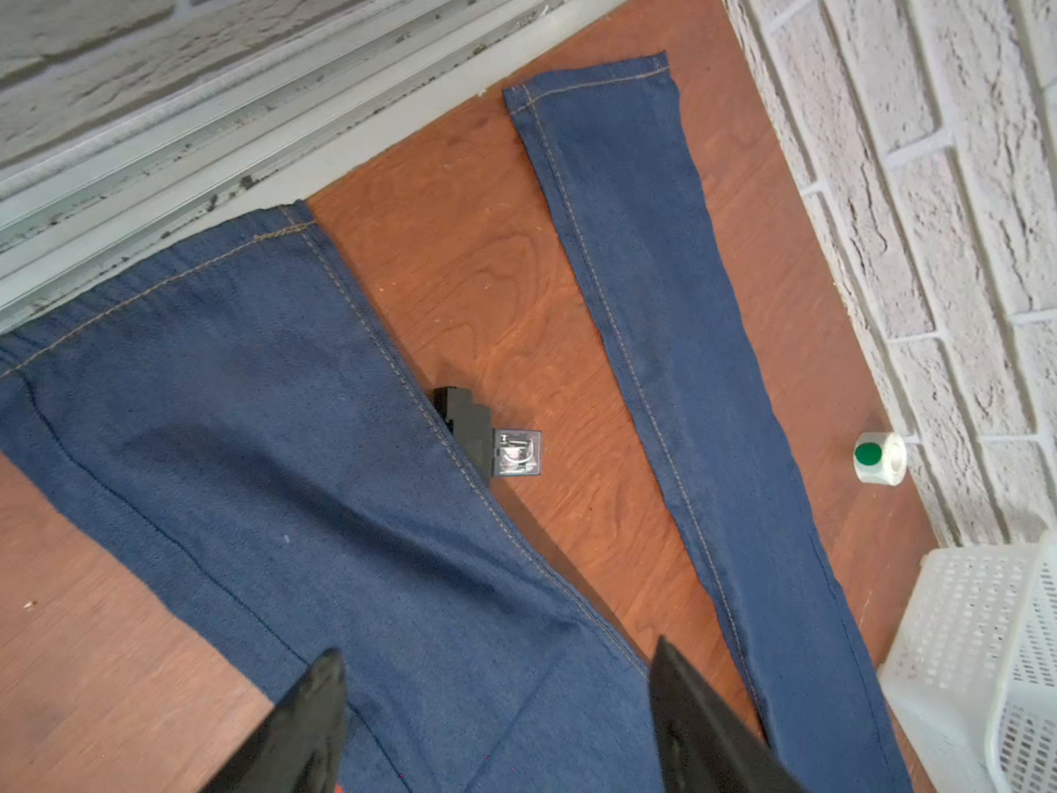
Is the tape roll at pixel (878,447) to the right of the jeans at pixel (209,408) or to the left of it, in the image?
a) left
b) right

b)

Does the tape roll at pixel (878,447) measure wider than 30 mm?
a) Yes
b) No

a)

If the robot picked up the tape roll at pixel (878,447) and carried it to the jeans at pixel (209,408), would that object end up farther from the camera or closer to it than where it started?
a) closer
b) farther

a)

